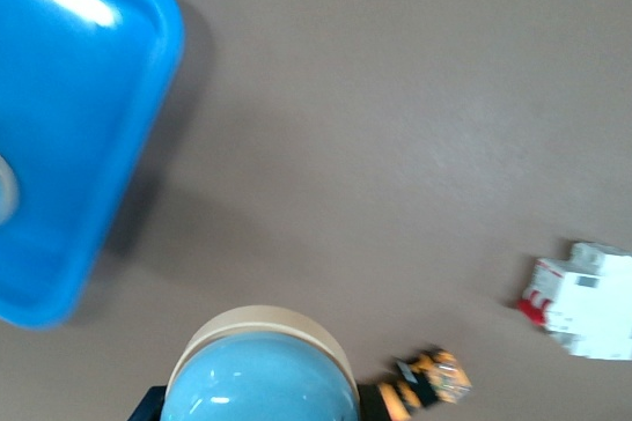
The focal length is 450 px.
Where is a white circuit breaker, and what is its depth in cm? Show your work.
Pixel: (587, 298)
Opposite edges: (569, 350), (608, 246)
Span in pixels = sqrt((608 - 569)^2 + (350 - 246)^2) = 111 px
Real span: about 7.9 cm
Depth = focal length * real span / span in pixels = 450 * 7.9 / 111 = 32.0 cm
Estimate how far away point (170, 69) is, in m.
0.283
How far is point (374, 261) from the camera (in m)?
0.343
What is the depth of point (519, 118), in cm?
31.3
